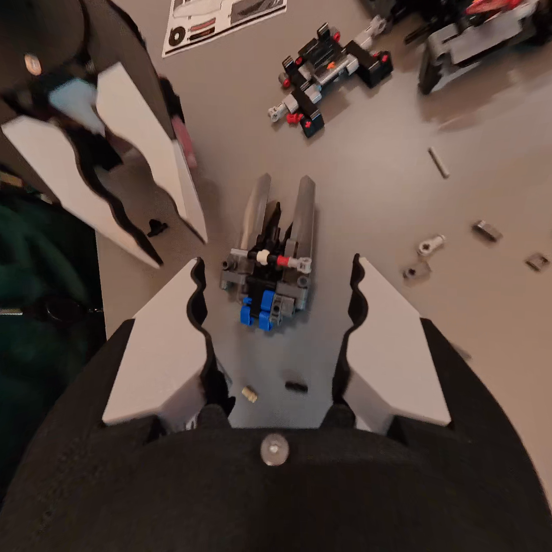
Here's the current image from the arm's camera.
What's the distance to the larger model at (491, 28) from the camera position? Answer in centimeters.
It's about 13.8 cm away.

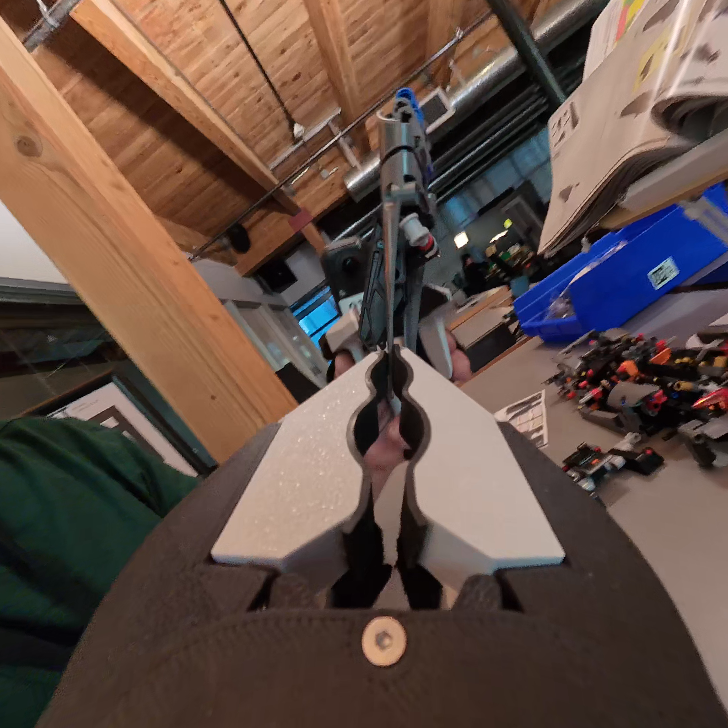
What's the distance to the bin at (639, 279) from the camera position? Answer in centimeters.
It's about 53.6 cm away.

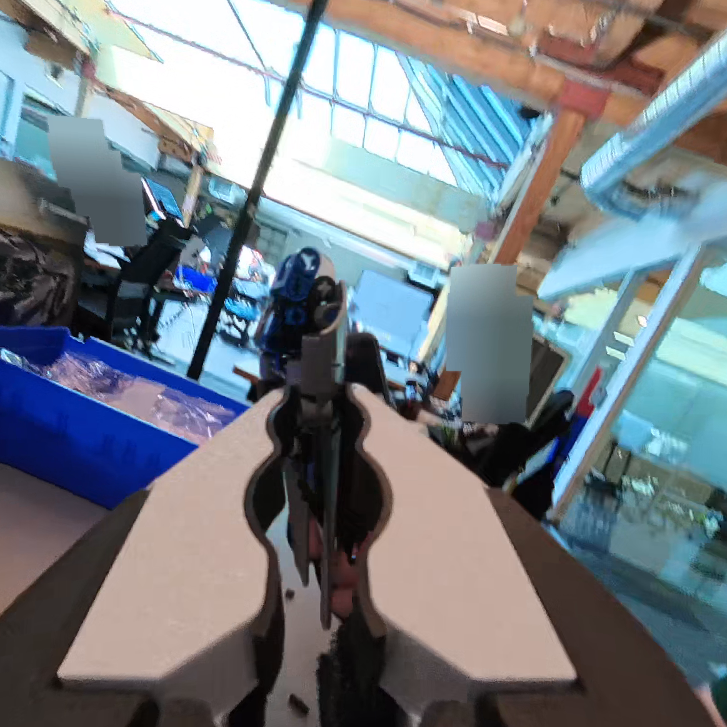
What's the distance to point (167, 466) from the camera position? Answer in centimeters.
It's about 43.6 cm away.

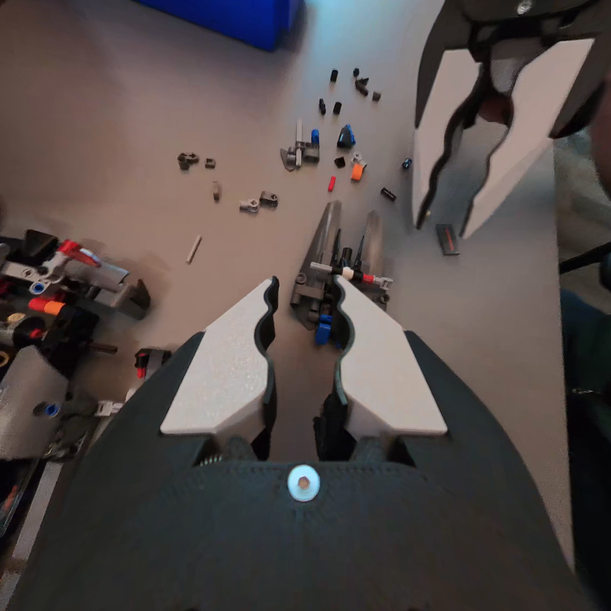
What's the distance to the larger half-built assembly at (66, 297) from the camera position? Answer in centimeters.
It's about 16.2 cm away.

